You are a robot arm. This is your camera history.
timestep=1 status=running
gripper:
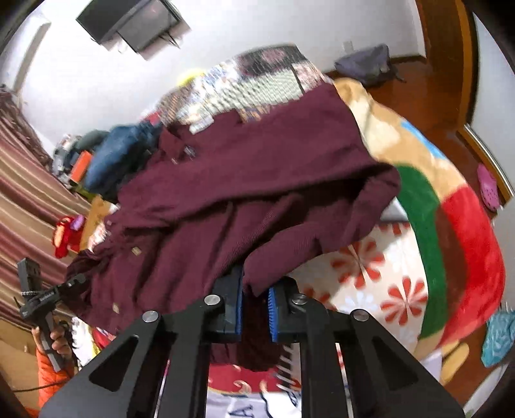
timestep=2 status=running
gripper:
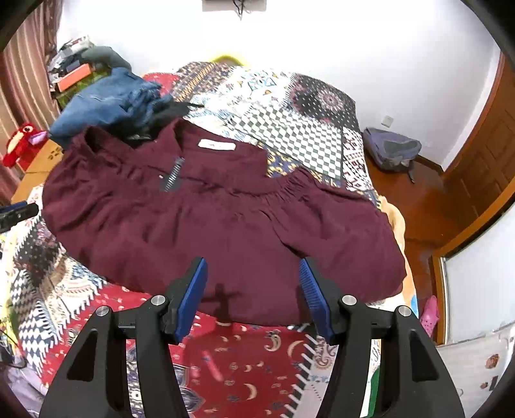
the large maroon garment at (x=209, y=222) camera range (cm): 21.0
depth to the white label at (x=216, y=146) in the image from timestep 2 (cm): 32.6
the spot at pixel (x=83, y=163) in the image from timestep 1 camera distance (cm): 114.7
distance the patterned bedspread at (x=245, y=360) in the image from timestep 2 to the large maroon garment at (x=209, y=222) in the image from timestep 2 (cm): 14.2
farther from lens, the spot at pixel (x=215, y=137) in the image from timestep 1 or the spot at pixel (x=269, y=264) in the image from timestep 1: spot at pixel (x=215, y=137) in the image from timestep 1
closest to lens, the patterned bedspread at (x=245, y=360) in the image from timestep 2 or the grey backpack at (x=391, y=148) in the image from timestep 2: patterned bedspread
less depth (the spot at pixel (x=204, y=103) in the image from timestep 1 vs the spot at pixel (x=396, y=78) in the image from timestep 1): spot at pixel (x=204, y=103) in the image from timestep 1
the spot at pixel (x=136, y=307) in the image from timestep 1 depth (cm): 16.8
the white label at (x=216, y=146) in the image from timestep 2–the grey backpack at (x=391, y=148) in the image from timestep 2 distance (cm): 124.4
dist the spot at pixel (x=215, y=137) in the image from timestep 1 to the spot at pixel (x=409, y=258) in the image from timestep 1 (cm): 38.3
